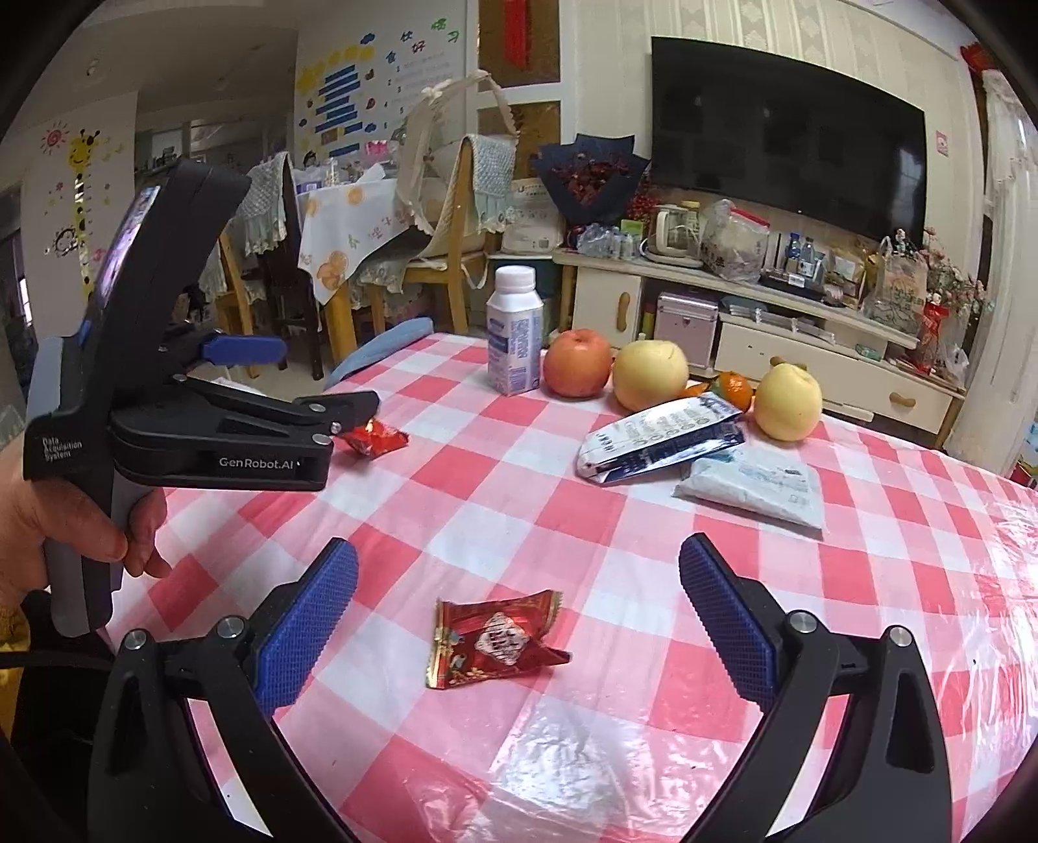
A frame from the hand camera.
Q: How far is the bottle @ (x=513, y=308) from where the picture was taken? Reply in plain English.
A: Roughly 15.2 in.
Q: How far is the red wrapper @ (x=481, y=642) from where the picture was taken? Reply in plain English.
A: Roughly 6.9 in.
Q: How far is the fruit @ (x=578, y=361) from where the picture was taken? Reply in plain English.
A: Roughly 16.1 in.
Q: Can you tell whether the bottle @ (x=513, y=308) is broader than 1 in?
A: yes
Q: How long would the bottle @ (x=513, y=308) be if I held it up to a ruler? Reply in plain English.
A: Around 5.5 in, longest side.
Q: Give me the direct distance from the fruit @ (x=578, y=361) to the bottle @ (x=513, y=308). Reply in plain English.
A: Close to 3.4 in.
